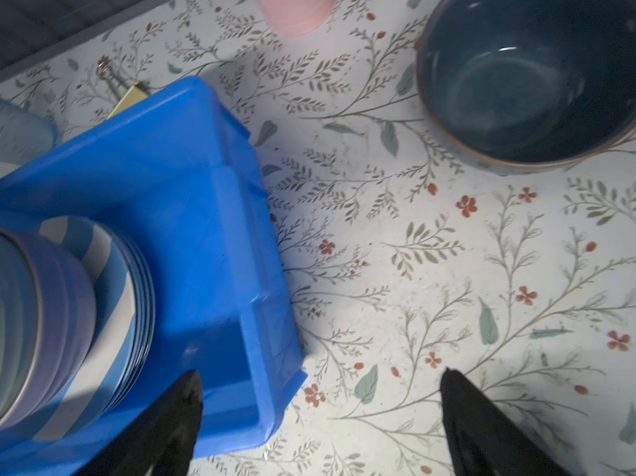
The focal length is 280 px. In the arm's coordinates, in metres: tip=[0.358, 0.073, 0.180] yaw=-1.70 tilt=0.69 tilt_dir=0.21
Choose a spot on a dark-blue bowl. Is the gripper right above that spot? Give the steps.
Dark-blue bowl: pixel (544, 56)
Going straight down, the gripper lands at: (370, 319)
Offset right in the image ≈ 0.152 m
Offset up in the image ≈ 0.203 m
Image right, in the arm's axes = (cos(yaw), sin(yaw)) = (cos(-1.70), sin(-1.70)) = (-0.129, -0.992)
Image up, in the arm's axes = (-sin(yaw), cos(yaw)) = (0.992, -0.129)
Move = offset right × image right + offset up × image up = 0.152 × (-0.129, -0.992) + 0.203 × (0.992, -0.129) = (0.182, -0.177) m
Target = tip + move = (0.358, 0.073) + (0.182, -0.177) = (0.540, -0.104) m
Distance to move = √(0.182² + (-0.177)²) = 0.254 m
Lined up (within 0.02 m)? 0.254 ≥ 0.02, so no
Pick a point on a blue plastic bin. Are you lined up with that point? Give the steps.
Blue plastic bin: pixel (159, 174)
Going straight down, the gripper lands at: (370, 319)
Offset right in the image ≈ -0.215 m
Offset up in the image ≈ 0.136 m
Image right, in the arm's axes = (cos(yaw), sin(yaw)) = (cos(-1.70), sin(-1.70)) = (-0.129, -0.992)
Image up, in the arm's axes = (-sin(yaw), cos(yaw)) = (0.992, -0.129)
Move = offset right × image right + offset up × image up = -0.215 × (-0.129, -0.992) + 0.136 × (0.992, -0.129) = (0.163, 0.196) m
Target = tip + move = (0.358, 0.073) + (0.163, 0.196) = (0.521, 0.269) m
Distance to move = √(0.163² + 0.196²) = 0.255 m
Lined up (within 0.02 m)? 0.255 ≥ 0.02, so no
